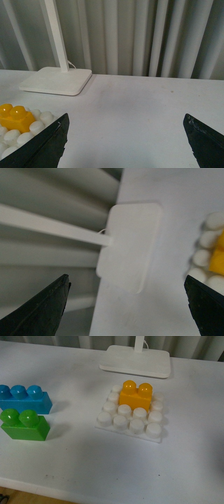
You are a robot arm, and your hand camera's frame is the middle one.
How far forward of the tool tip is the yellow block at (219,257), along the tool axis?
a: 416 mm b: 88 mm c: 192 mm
b: 88 mm
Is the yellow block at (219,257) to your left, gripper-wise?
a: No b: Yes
a: No
